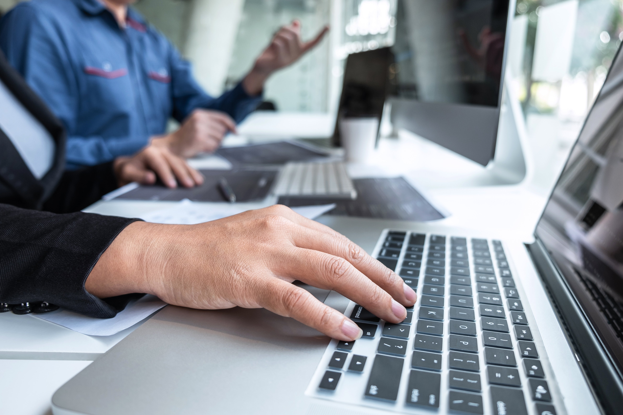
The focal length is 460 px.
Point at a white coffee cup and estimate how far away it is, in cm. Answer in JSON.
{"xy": [358, 138], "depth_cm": 78.5}
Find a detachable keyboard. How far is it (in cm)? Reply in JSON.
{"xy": [315, 180], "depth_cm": 61.5}
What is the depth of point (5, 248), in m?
0.319
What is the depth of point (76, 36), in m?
1.011
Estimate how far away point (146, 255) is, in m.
0.319
